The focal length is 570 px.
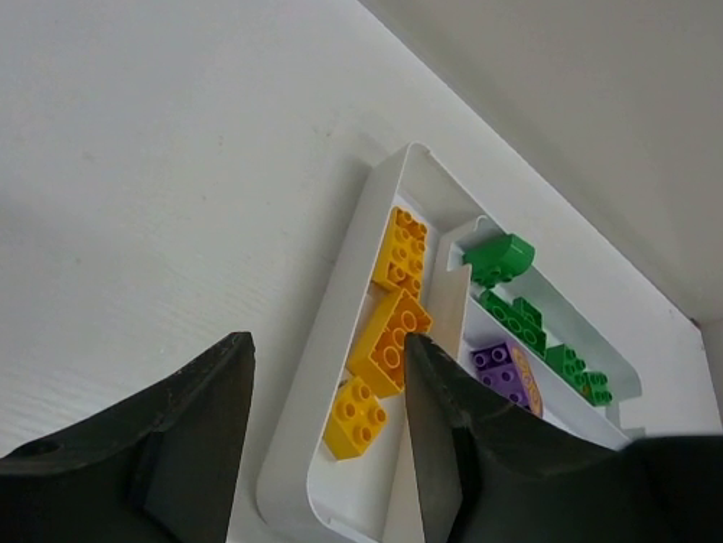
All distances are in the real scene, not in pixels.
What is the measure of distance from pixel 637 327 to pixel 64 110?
650 mm

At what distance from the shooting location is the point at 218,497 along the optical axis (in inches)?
4.31

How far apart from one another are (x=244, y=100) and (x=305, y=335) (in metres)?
0.15

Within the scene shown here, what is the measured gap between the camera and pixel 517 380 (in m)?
0.40

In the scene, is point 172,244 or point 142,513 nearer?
point 142,513

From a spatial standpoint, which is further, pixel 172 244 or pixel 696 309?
pixel 696 309

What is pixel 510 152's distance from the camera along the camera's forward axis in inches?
23.85

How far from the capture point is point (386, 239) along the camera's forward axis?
382mm

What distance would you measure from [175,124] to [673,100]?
50.5 cm

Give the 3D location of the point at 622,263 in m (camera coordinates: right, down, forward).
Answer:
(0.337, -0.010, 0.726)

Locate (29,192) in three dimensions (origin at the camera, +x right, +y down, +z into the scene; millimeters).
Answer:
(-146, -35, 246)

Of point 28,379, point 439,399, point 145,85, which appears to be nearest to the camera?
point 439,399

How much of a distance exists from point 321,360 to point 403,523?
99mm

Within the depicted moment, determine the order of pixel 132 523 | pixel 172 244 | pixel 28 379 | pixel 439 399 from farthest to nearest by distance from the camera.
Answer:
pixel 172 244
pixel 28 379
pixel 439 399
pixel 132 523

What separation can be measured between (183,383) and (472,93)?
0.55 meters

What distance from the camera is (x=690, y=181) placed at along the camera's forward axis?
26.10 inches

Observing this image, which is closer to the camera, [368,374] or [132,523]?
[132,523]

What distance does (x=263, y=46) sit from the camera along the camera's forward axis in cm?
39.0

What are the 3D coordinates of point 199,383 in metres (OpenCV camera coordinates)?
(-0.030, 0.021, 0.103)

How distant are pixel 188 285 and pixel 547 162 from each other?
0.50m

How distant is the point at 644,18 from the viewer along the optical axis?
51.0cm

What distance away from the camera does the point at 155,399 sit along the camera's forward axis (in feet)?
0.32

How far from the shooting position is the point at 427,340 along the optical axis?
0.444 ft
